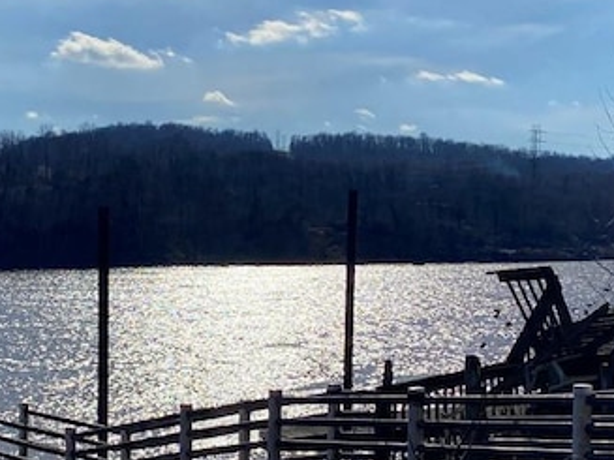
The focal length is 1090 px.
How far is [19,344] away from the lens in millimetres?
72208

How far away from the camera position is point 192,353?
70.8 meters

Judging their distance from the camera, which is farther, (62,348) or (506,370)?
(62,348)

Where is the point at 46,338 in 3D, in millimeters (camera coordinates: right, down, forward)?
(-18731, 7799, 76543)

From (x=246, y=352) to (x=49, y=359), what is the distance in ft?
46.9

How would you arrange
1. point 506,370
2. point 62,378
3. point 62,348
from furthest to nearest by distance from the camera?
point 62,348
point 62,378
point 506,370

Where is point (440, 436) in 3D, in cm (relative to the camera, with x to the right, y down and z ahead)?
(177, 275, 1447)

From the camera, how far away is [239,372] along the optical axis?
61.6 meters

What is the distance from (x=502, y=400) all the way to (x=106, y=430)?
7029 mm

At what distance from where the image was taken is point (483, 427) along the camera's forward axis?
31.2 ft

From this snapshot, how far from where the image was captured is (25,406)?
785 inches

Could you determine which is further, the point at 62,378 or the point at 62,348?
the point at 62,348

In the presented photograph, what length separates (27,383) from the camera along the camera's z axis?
53.6m

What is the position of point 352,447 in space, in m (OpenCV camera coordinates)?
(0.46, 2.25, 11.14)

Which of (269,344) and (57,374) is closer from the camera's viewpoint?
(57,374)

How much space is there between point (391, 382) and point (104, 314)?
11731 mm

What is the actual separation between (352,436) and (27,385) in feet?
137

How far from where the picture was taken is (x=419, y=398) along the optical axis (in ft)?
34.2

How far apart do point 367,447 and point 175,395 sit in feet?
134

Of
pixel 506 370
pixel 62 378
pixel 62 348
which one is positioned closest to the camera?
pixel 506 370

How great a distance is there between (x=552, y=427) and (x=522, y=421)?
278 mm

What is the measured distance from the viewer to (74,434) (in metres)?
14.3

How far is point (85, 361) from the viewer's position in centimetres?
6403
